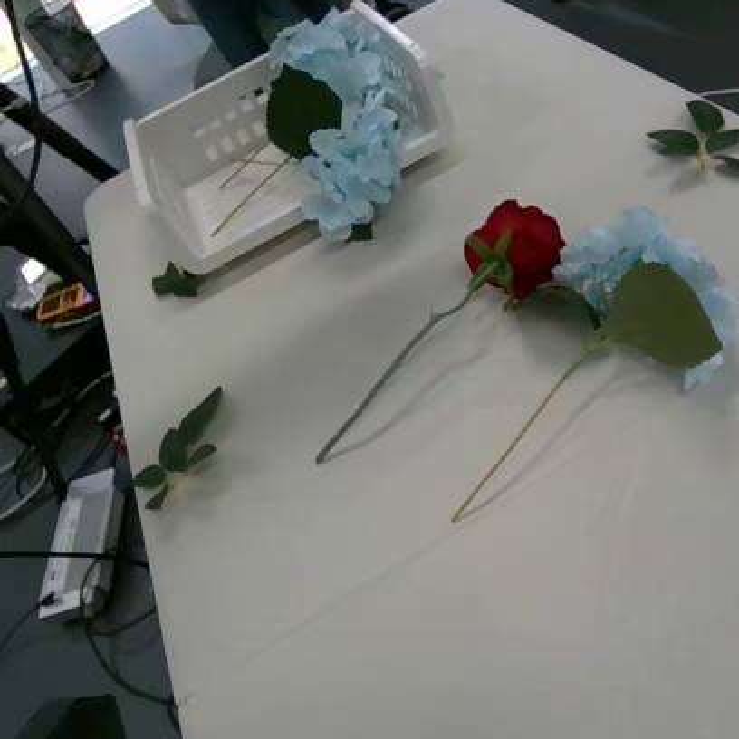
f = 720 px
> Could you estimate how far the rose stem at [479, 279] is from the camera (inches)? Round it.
approx. 26in
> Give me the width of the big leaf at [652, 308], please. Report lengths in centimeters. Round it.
approx. 9cm
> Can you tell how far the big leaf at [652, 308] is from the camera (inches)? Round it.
approx. 21in
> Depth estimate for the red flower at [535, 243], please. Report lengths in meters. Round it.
approx. 0.63m
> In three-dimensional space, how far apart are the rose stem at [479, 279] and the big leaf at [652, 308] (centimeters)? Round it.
approx. 18cm
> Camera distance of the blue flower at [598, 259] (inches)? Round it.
approx. 23in
